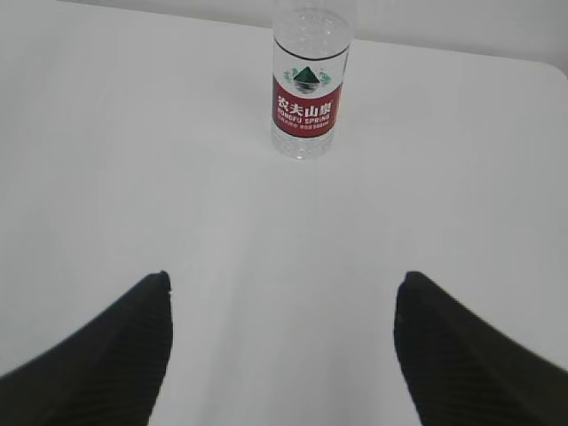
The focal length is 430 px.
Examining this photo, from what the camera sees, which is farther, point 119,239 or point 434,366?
point 119,239

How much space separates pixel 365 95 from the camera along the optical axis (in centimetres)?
49.2

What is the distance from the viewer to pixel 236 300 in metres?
0.348

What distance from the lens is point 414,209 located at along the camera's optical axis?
0.405 m

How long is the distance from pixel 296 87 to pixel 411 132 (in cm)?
16.4

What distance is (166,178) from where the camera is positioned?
0.414 meters

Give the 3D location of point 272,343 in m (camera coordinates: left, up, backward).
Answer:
(0.010, -0.111, -0.330)

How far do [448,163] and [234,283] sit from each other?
244 mm

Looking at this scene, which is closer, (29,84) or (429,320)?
(429,320)

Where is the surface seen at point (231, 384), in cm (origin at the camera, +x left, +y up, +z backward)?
(3.9, -13.4, -31.3)

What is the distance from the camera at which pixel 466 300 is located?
1.167ft

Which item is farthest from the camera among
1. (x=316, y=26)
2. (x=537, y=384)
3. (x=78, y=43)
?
(x=78, y=43)

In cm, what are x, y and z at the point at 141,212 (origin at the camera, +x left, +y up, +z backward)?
(12.9, -1.4, -39.1)

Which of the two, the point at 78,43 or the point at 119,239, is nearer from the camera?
the point at 119,239

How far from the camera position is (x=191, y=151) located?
434 millimetres

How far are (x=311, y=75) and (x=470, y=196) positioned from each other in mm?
197

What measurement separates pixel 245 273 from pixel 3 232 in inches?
8.26

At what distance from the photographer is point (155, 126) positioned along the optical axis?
1.481ft

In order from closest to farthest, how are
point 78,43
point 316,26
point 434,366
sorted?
point 434,366 < point 316,26 < point 78,43

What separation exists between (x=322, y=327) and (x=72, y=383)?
0.285 meters

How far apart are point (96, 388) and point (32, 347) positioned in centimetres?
30.1

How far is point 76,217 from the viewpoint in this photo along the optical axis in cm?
38.6

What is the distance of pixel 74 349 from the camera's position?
0.260 ft
